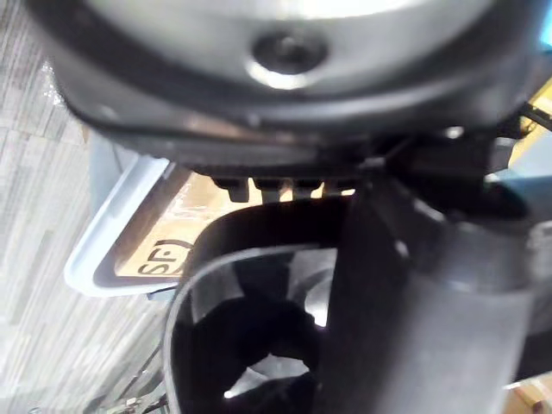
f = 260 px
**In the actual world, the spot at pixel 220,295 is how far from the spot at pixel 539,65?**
6 inches

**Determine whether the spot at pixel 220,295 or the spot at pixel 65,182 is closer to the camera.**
the spot at pixel 220,295

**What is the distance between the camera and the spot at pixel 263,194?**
5 inches

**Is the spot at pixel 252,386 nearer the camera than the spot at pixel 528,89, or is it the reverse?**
the spot at pixel 528,89

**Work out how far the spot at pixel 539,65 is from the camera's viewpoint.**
2 inches

